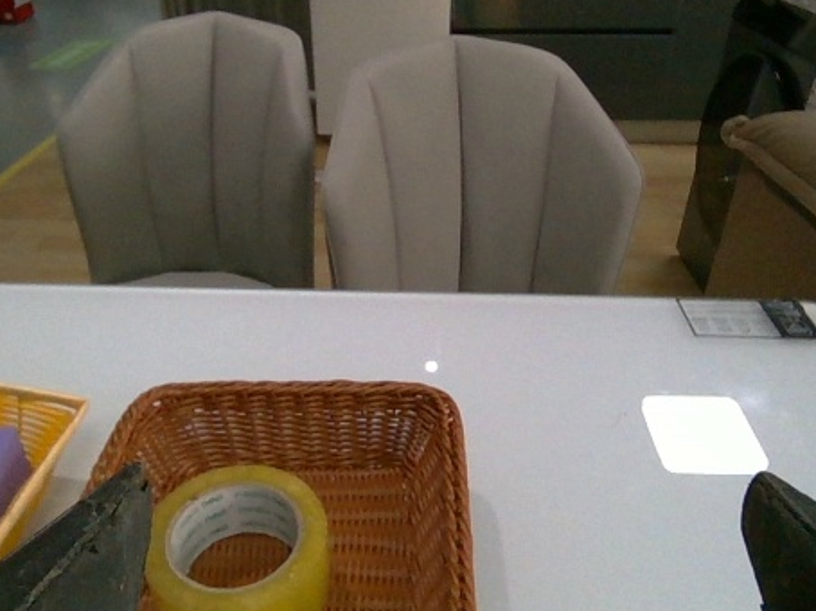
the basket at (435, 608) observed depth	42.4 cm
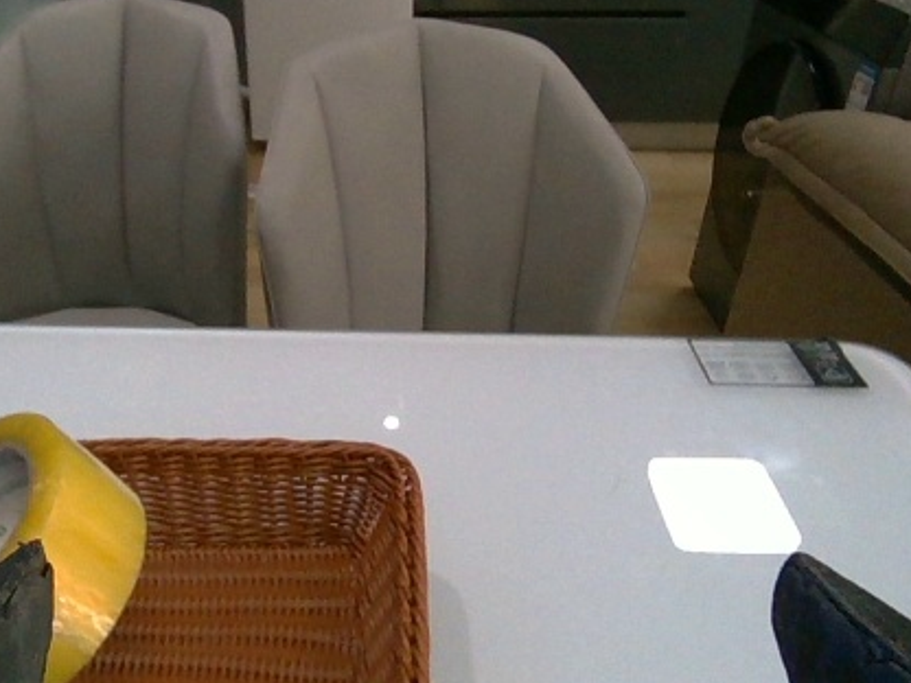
the tape at (68, 526) observed depth	33.1 cm
